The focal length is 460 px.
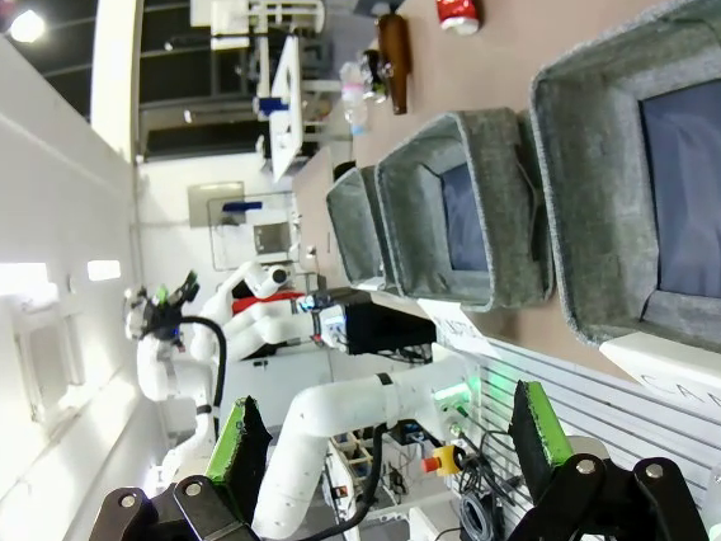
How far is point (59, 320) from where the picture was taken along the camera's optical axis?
8.901ft

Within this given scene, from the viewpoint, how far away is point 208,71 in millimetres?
5477

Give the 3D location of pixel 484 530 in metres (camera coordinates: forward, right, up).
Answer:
(0.879, 0.269, -0.566)

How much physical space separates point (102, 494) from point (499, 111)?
3.557m

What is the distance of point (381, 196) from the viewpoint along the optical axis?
71.6cm

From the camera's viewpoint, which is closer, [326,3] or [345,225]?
[345,225]

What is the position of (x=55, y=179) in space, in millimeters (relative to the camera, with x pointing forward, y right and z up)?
(2935, -2303, 707)

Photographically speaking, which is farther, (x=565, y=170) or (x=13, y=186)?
(x=13, y=186)

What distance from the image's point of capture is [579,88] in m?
0.336

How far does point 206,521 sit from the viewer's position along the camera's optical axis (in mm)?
88

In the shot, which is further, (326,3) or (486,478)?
(326,3)

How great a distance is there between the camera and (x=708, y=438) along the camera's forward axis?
402 millimetres

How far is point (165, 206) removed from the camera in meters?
5.409

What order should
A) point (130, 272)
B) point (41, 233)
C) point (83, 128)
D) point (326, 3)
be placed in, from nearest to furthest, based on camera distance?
point (41, 233) → point (83, 128) → point (326, 3) → point (130, 272)

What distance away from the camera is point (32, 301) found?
2365 mm

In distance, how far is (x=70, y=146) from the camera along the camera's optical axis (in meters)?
3.287

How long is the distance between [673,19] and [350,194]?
0.841m

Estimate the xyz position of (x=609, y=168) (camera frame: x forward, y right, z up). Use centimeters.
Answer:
(35.0, 21.1, 8.9)

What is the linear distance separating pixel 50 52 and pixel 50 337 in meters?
4.278

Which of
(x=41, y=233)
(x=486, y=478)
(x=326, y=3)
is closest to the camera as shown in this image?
(x=486, y=478)

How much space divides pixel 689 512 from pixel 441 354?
104.9 centimetres

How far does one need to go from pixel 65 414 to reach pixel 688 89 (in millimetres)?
3357

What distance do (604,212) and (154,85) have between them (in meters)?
6.193
